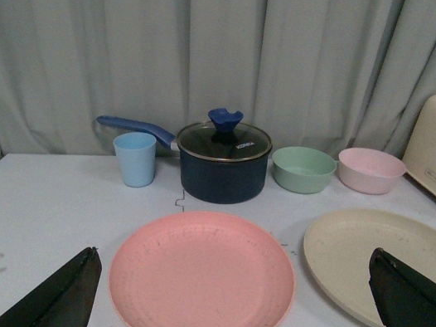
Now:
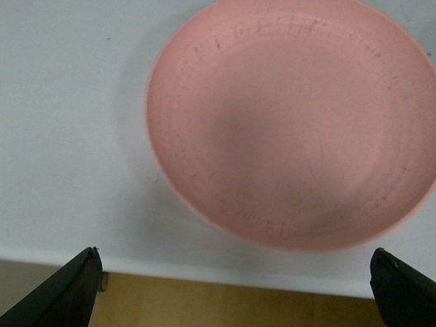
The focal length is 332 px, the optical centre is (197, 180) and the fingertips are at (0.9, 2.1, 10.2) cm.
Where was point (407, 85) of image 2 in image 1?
[272, 260]
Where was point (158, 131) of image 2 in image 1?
[116, 292]
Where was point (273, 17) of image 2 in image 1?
[192, 228]
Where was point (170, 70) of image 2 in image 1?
[126, 256]
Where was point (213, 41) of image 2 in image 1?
[155, 240]
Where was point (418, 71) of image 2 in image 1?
[276, 252]
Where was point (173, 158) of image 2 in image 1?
[125, 308]
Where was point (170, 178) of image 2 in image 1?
[124, 319]
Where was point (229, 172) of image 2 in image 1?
[162, 315]
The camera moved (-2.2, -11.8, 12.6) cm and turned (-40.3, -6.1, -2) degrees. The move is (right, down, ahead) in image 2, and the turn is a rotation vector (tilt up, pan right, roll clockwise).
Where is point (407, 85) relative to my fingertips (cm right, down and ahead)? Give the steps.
Same point in image 1: (272, 260)
Lens distortion: small
Corrected for the turn = (272, 260) rotated by (40.3, 6.1, 2) degrees = (321, 15)
Parallax in x = 321 - 407 = -86 px
Pixels from centre = 321 - 197 = 124 px
Depth = (focal length * move right - pixels from centre * move ahead) / parallax = (332 * (-2.2) - 124 * 12.6) / (-86) = (-730.4 - 1562.4) / (-86) = -2292.8 / (-86) = 26.7 cm
Right of the camera ~ 17.1 cm
Down from the camera ~ -7.7 cm
Offset = (right, down, depth) - fingertips = (17.1, -7.7, 26.7) - (0.9, 2.1, 10.2) = (16.2, -9.8, 16.5) cm
Is that point where the fingertips would close? no
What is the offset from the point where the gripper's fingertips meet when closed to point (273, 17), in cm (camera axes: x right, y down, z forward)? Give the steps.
Same point in image 1: (192, 228)
Lens distortion: small
Corrected for the turn = (192, 228) rotated by (40.3, 6.1, 2) degrees = (234, -28)
Parallax in y = -28 - 17 = -45 px
Pixels from centre = -28 - 180 = -208 px
Depth = (focal length * move down - pixels from centre * move ahead) / parallax = (332 * (-11.8) - (-208) * 12.6) / (-45) = (-3917.6 - (-2620.8)) / (-45) = -1296.8 / (-45) = 28.8 cm
Right of the camera = (x - centre x) * depth / focal length = (273 - 197) * 28.8 / 332 = 6.6 cm
Down from the camera = (y - centre y) * depth / focal length = (17 - 180) * 28.8 / 332 = -14.1 cm
Offset = (right, down, depth) - fingertips = (6.6, -14.1, 28.8) - (0.9, 2.1, 10.2) = (5.7, -16.2, 18.6) cm
Is that point where the fingertips would close? no
